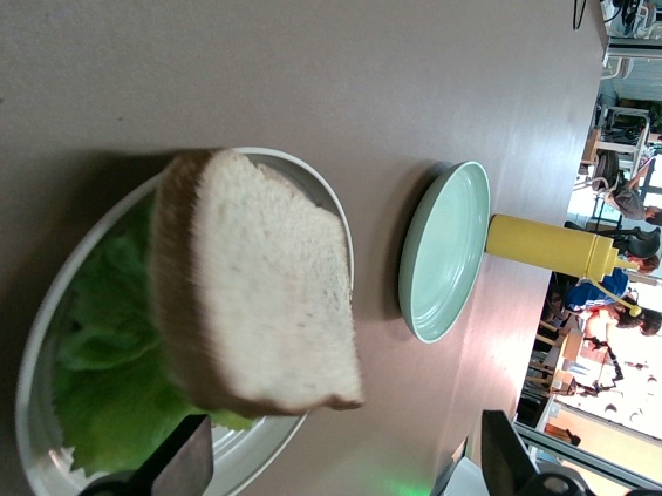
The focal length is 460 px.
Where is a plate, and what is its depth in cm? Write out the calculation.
Location: (446, 237)
Edges: (421, 339), (465, 162)
Size in the image = √((465 - 421)² + (339 - 162)²) = 182 px
True size ≈ 18.9 cm
Depth = focal length × true size / size in the image = 460 × 18.9 / 182 = 47.8 cm
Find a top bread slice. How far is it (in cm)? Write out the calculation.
Location: (251, 290)
Edges: (237, 152), (264, 414)
Size in the image = √((264 - 237)² + (414 - 152)²) = 263 px
True size ≈ 9.5 cm
Depth = focal length × true size / size in the image = 460 × 9.5 / 263 = 16.6 cm
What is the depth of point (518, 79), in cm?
62.2
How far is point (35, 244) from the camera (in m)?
0.168
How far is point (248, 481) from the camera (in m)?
0.270
